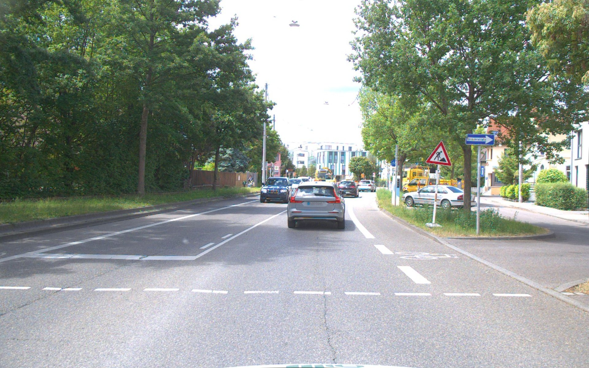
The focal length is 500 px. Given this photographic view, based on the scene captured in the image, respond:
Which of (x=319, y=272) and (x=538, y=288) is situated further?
(x=319, y=272)

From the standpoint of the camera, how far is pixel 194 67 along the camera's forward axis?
24.2 meters

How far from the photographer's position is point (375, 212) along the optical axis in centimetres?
2460

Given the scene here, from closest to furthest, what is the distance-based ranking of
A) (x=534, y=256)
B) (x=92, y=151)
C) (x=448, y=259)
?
(x=448, y=259)
(x=534, y=256)
(x=92, y=151)

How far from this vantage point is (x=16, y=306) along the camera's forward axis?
237 inches

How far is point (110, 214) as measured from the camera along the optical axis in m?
17.6

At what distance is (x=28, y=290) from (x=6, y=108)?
62.2 ft

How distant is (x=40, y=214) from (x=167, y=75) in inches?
380

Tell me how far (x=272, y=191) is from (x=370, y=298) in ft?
85.6

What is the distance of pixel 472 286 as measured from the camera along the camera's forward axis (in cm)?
735

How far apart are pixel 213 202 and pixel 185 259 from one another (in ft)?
67.3

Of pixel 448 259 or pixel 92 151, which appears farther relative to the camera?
pixel 92 151

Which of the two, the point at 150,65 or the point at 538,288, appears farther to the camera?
the point at 150,65

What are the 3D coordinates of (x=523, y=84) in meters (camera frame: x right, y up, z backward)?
(6.70, 2.74, -14.80)

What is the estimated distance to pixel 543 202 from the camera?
1532 inches

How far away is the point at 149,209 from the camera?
69.3 feet

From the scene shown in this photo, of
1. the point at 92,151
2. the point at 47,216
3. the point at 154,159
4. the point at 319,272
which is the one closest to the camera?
the point at 319,272

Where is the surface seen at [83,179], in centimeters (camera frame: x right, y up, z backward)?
(-1128, 6, -2595)

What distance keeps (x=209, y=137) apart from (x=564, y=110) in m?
23.6

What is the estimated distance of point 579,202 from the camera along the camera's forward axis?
123 feet

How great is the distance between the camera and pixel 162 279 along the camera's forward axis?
7663mm

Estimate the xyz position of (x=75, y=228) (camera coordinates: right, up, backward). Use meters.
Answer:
(-6.58, -1.34, -14.58)

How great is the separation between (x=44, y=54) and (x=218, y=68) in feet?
30.3
